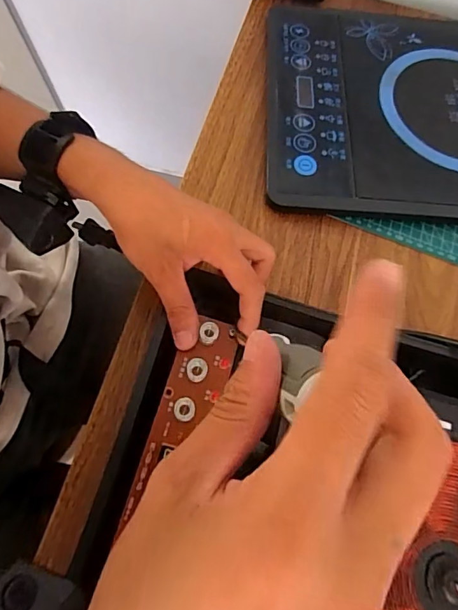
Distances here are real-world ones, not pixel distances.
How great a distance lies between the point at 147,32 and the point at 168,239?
24.92 inches

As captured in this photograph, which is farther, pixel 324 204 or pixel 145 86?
pixel 145 86

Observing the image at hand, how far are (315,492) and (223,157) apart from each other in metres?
0.362

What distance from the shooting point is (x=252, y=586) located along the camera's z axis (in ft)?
0.418

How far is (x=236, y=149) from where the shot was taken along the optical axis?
434 millimetres

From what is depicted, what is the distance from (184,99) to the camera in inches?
32.99

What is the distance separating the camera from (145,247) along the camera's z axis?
1.006 feet

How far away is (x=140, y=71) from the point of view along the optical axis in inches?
31.69

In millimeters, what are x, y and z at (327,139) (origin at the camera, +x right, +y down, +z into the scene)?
(100, -172, 427)

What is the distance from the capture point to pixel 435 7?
20.97 inches

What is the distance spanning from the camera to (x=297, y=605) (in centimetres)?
12.9

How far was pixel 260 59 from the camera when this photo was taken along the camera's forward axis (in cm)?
46.5

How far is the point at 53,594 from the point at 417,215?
37.1 centimetres

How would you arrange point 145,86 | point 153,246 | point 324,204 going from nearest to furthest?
1. point 153,246
2. point 324,204
3. point 145,86

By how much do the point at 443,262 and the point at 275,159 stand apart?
7.22 inches

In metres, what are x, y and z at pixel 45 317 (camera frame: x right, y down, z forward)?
(-0.190, 0.000, 0.499)

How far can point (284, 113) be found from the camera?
1.405ft

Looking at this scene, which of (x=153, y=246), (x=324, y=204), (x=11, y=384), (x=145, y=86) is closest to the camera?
(x=153, y=246)

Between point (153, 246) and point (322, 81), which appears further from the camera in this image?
point (322, 81)

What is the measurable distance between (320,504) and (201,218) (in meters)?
0.214

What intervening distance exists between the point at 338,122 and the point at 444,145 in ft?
0.364

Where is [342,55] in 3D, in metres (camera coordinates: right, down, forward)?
(0.130, -0.286, 0.456)
